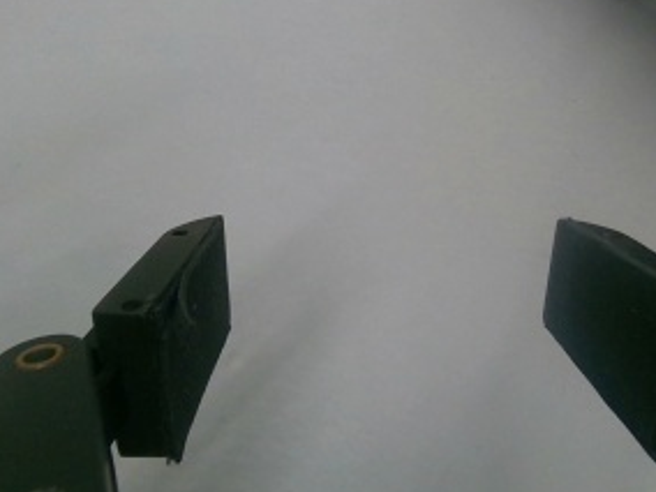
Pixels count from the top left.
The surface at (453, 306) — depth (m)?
0.182

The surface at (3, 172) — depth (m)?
0.162

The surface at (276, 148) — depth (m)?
0.193

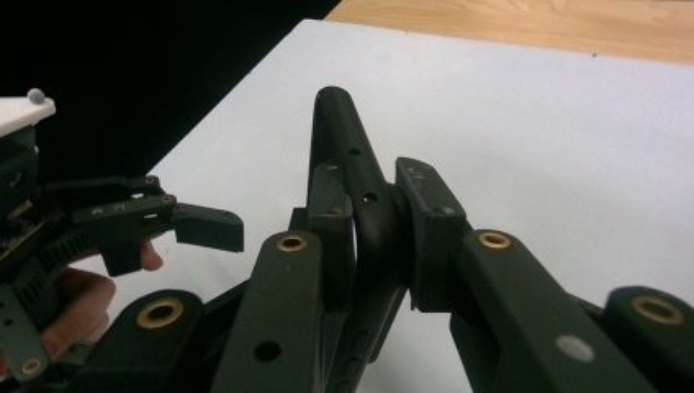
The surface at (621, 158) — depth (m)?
0.241

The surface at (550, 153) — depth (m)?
0.264

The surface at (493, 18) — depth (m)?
0.405

